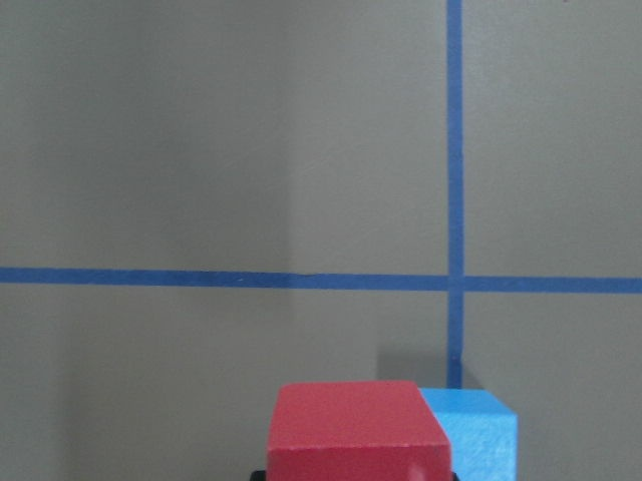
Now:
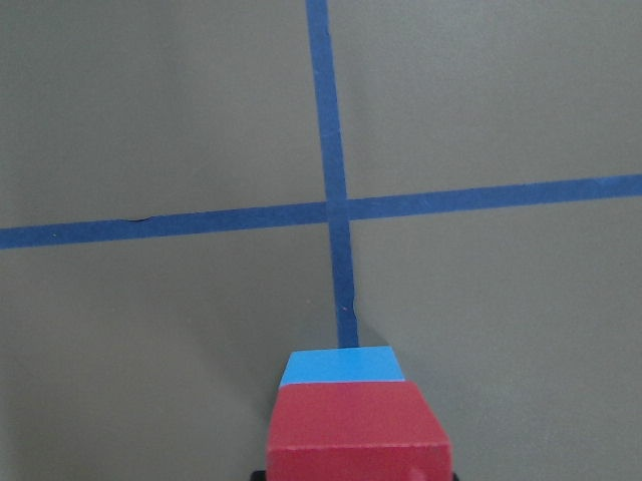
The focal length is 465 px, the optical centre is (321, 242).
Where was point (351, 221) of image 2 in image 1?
[465, 293]
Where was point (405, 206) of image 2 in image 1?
[506, 286]
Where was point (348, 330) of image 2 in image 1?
[455, 375]
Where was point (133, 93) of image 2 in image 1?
[314, 182]
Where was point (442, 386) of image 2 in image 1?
[523, 424]
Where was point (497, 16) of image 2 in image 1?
[582, 156]
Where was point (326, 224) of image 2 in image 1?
[446, 293]
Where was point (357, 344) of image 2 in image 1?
[460, 386]
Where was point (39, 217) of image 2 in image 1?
[231, 265]
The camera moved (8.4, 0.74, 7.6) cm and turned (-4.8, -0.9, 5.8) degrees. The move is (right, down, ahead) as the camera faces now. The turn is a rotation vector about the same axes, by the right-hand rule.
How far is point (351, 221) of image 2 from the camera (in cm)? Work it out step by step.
Match in image 1: (465, 293)
Lens distortion: small
With the camera's turn undone = (465, 293) rotated by (4.8, 0.9, -5.8) degrees = (475, 239)
Disparity in x = 475 - 351 = 124 px
Pixels from centre = 475 - 321 = 154 px
Depth = (focal length * move right - pixels from centre * move ahead) / disparity = (465 * 8.4 - 154 * 7.6) / 124 = (3906 - 1170.4) / 124 = 2735.6 / 124 = 22.1 cm
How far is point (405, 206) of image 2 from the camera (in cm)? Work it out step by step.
Match in image 1: (506, 286)
Lens distortion: small
With the camera's turn undone = (506, 286) rotated by (4.8, 0.9, -5.8) degrees = (516, 228)
Disparity in x = 516 - 405 = 111 px
Pixels from centre = 516 - 321 = 195 px
Depth = (focal length * move right - pixels from centre * move ahead) / disparity = (465 * 8.4 - 195 * 7.6) / 111 = (3906 - 1482) / 111 = 2424 / 111 = 21.8 cm
